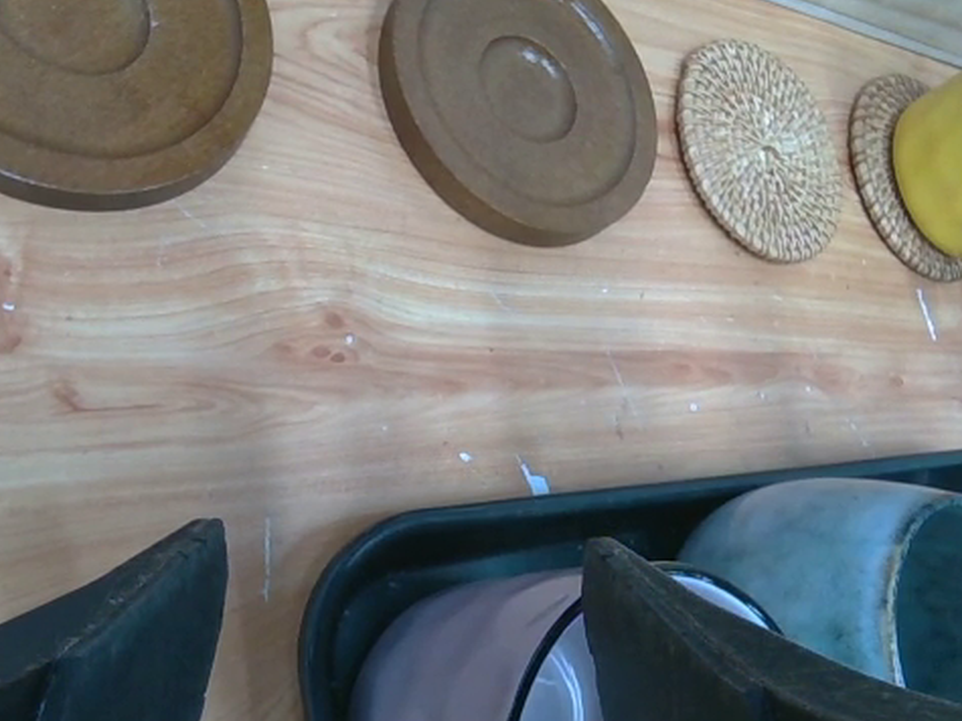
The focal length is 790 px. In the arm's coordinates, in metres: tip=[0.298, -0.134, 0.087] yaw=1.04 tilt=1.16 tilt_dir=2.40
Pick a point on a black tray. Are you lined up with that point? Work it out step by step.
Black tray: at (422, 553)
Where the gripper would land if lowered vertically: (281, 576)
Offset right in the picture ≈ 0.039 m
Offset up in the picture ≈ 0.008 m
Picture right, in the arm's axes = (cos(yaw), sin(yaw)) = (cos(1.04), sin(1.04)) = (0.506, 0.862)
Picture up, in the arm's axes = (-sin(yaw), cos(yaw)) = (-0.862, 0.506)
Move = offset right × picture right + offset up × picture up = 0.039 × (0.506, 0.862) + 0.008 × (-0.862, 0.506) = (0.013, 0.038) m
New position = tip + move = (0.298, -0.134) + (0.013, 0.038) = (0.311, -0.096) m
Distance to move = √(0.013² + 0.038²) = 0.040 m
Lined up (within 0.02 m)? 0.040 ≥ 0.02, so no
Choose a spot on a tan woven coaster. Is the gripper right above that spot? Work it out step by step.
Tan woven coaster: at (760, 158)
Where the gripper would land if lowered vertically: (281, 576)
Offset right in the picture ≈ 0.192 m
Offset up in the picture ≈ 0.183 m
Picture right, in the arm's axes = (cos(yaw), sin(yaw)) = (cos(1.04), sin(1.04)) = (0.506, 0.862)
Picture up, in the arm's axes = (-sin(yaw), cos(yaw)) = (-0.862, 0.506)
Move = offset right × picture right + offset up × picture up = 0.192 × (0.506, 0.862) + 0.183 × (-0.862, 0.506) = (-0.061, 0.258) m
New position = tip + move = (0.298, -0.134) + (-0.061, 0.258) = (0.237, 0.124) m
Distance to move = √((-0.061)² + 0.258²) = 0.265 m
Lined up (within 0.02 m)? 0.265 ≥ 0.02, so no
